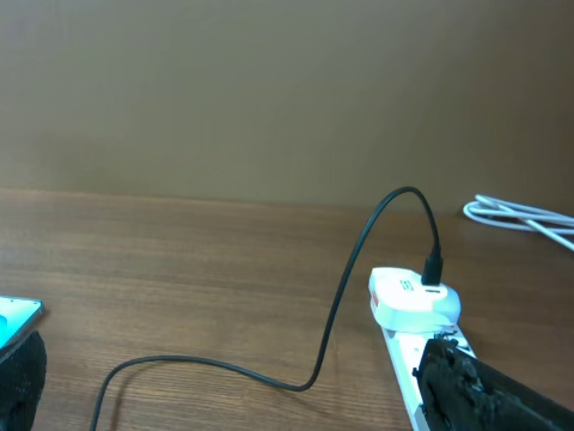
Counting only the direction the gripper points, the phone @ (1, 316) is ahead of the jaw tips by twenty-two centimetres.
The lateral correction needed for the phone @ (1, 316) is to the left.
